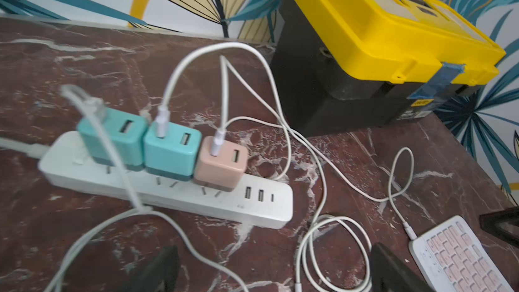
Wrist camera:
From the camera's perspective, if the gripper moves sideways to knock the plug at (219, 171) aside, is the gripper side farthest from the plug its right or left?
1. left 2. right
Answer:
2
If a left-to-right scan line sweeps across the photo, does it pass the gripper before or after the plug?
1. after 2. before
Answer:
1
